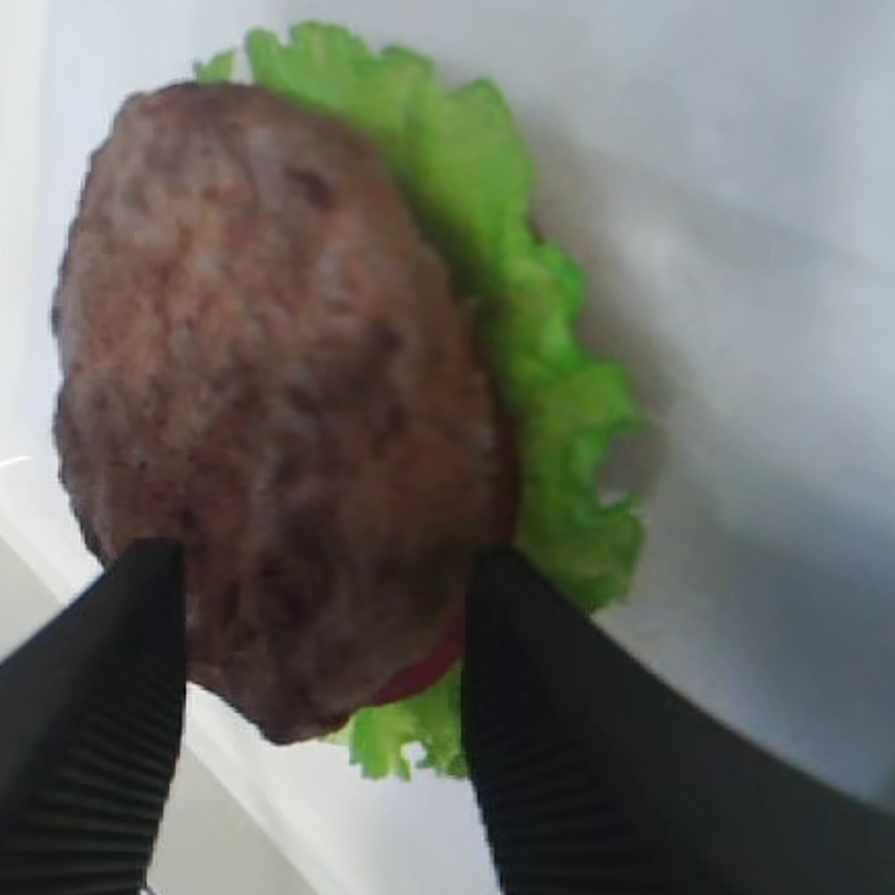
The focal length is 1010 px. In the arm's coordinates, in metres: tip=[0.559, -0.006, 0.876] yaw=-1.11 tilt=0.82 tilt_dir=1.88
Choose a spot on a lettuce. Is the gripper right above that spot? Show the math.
Lettuce: pixel (449, 141)
Spot straight below the gripper: (361, 583)
Gap right in the image ≈ -0.005 m (measured in the arm's xy plane; from this camera angle, the point appears right of the landing spot)
Gap up in the image ≈ 0.054 m
Image right, in the arm's axes = (cos(yaw), sin(yaw)) = (cos(-1.11), sin(-1.11)) = (0.445, -0.896)
Image up, in the arm's axes = (-sin(yaw), cos(yaw)) = (0.896, 0.445)
Move = gap right × image right + gap up × image up = -0.005 × (0.445, -0.896) + 0.054 × (0.896, 0.445) = (0.046, 0.029) m
Target = tip + move = (0.559, -0.006) + (0.046, 0.029) = (0.605, 0.023) m
Length of the move = √(0.046² + 0.029²) = 0.054 m
Lined up (within 0.02 m)? 0.054 ≥ 0.02, so no
